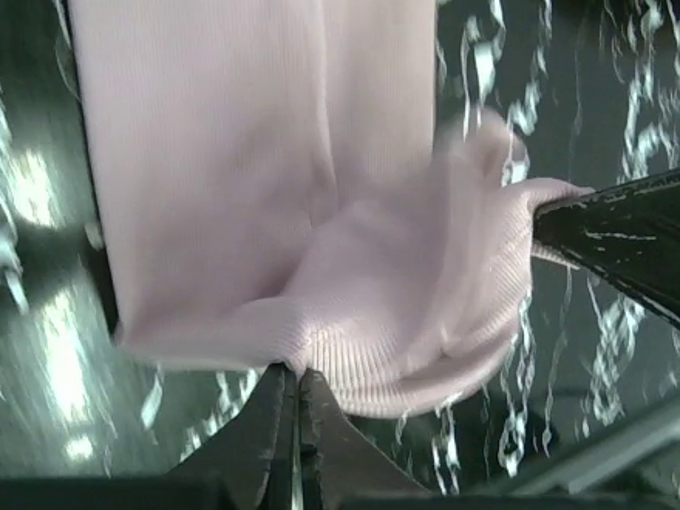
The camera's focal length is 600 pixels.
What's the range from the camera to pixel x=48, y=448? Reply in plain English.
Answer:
About 0.214 m from the camera.
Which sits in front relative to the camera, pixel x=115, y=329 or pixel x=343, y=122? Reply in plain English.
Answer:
Pixel x=115, y=329 is nearer.
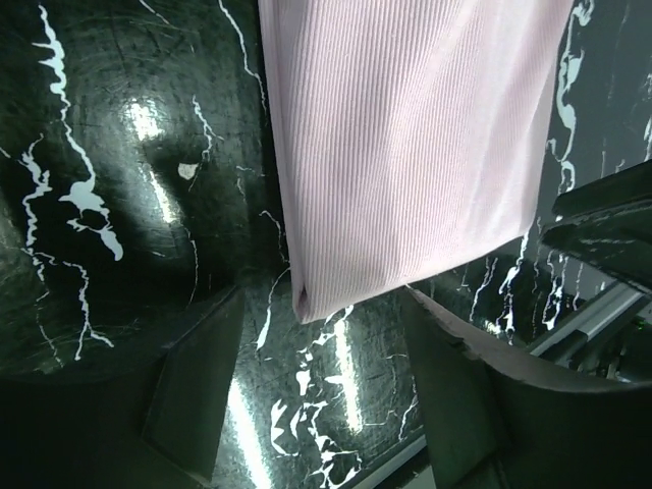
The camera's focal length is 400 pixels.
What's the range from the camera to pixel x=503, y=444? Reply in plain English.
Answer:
About 0.065 m from the camera.
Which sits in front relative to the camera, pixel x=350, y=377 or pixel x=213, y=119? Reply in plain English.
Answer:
Pixel x=213, y=119 is nearer.
